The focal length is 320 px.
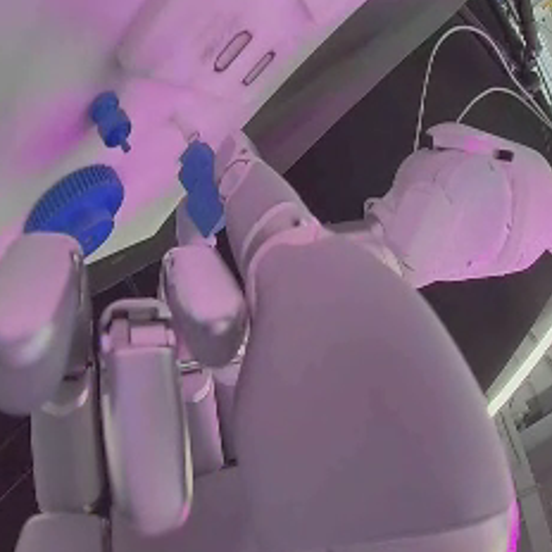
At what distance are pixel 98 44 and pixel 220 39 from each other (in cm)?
5.8

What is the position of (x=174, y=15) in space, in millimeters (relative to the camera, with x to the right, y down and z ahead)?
(-37, -77, 100)

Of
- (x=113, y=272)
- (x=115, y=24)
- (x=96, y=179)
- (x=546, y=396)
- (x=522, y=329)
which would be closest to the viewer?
(x=115, y=24)

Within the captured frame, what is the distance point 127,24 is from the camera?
0.308 ft

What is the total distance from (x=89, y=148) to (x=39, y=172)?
27 mm

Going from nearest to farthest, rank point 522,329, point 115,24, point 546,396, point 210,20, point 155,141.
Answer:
1. point 115,24
2. point 210,20
3. point 155,141
4. point 522,329
5. point 546,396

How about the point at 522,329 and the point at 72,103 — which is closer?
the point at 72,103

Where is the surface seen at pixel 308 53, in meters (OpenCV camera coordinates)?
(0.025, -0.141, 0.229)

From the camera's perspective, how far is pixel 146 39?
100mm

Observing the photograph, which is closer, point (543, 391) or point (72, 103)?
point (72, 103)

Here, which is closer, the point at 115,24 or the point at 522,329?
the point at 115,24

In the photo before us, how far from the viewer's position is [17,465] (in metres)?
0.491

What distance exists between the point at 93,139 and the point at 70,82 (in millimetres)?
40

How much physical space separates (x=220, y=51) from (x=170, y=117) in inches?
1.95

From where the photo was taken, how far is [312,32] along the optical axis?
0.199 meters

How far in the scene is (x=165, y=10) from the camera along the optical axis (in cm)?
9.5

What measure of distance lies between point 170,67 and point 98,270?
215 mm

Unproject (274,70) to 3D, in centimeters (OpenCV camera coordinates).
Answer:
(-0.1, -11.5, 20.6)

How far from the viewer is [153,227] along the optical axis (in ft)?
1.036

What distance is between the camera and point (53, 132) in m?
0.106

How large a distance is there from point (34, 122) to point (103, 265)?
0.210m

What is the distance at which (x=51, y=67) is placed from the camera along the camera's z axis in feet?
0.269

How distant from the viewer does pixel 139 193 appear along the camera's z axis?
223 millimetres
